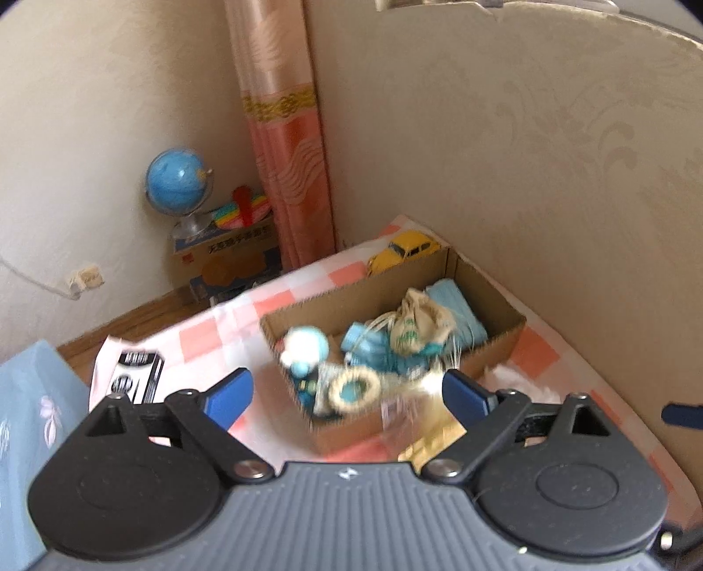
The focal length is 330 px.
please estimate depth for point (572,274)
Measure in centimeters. approx. 30.1 centimeters
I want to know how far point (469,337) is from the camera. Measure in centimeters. approx. 31.8 centimeters
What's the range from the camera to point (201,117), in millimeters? approx. 896 millimeters
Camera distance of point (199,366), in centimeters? approx. 36.1 centimeters
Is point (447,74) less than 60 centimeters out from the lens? yes
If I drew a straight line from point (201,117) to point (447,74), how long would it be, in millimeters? approx. 891 millimeters
